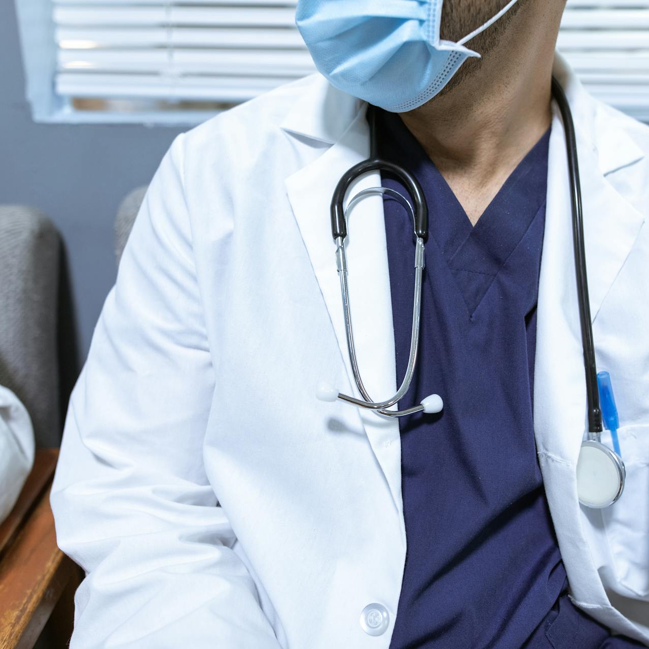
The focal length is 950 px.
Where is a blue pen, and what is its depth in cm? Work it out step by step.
Location: (609, 408)
Endpoints: (602, 372), (617, 455)
Size in the image = sqrt((617 - 602)^2 + (455 - 372)^2) = 84 px
True size ≈ 5.7 cm
Depth = focal length * true size / size in the image = 950 * 5.7 / 84 = 64.5 cm
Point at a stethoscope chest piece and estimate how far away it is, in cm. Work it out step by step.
Location: (599, 475)
Endpoints: (596, 442), (602, 508)
Size in the image = sqrt((602 - 596)^2 + (508 - 442)^2) = 66 px
True size ≈ 4.3 cm
Depth = focal length * true size / size in the image = 950 * 4.3 / 66 = 61.9 cm
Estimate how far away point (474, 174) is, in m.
0.678
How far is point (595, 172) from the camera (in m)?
0.665
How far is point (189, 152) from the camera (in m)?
0.656
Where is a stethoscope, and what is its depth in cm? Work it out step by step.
Location: (592, 453)
Endpoints: (367, 108), (618, 496)
Size in the image = sqrt((618 - 367)^2 + (496 - 108)^2) = 462 px
True size ≈ 30.2 cm
Depth = focal length * true size / size in the image = 950 * 30.2 / 462 = 62.1 cm
